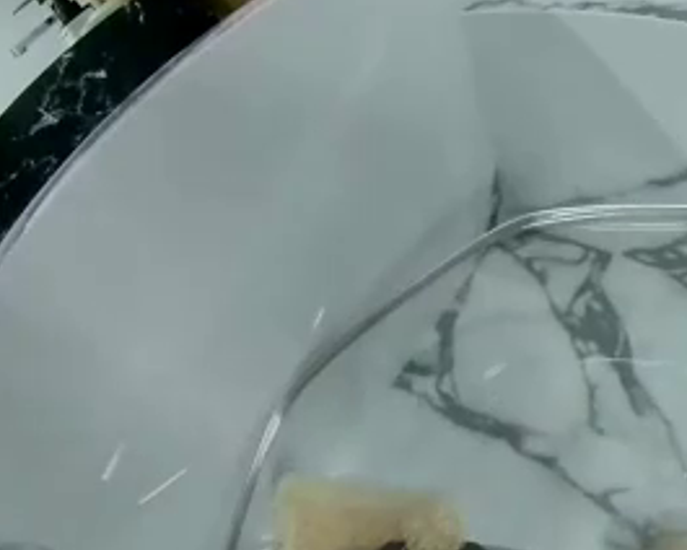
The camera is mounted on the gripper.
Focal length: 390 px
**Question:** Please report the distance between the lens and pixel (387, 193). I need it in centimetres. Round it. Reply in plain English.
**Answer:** Pixel (387, 193) sits 16 centimetres from the camera.

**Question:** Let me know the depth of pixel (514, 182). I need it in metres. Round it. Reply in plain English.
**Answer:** From the lens, pixel (514, 182) is about 0.21 metres away.

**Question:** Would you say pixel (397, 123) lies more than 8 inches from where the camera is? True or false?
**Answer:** false

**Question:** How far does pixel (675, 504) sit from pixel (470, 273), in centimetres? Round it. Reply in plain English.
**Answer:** Between pixel (470, 273) and pixel (675, 504), the distance is 16 centimetres.

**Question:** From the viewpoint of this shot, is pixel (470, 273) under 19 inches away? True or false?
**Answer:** true

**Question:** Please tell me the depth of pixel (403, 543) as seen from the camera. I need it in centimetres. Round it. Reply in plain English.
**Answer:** Along the camera's viewing axis, pixel (403, 543) is 9 centimetres out.

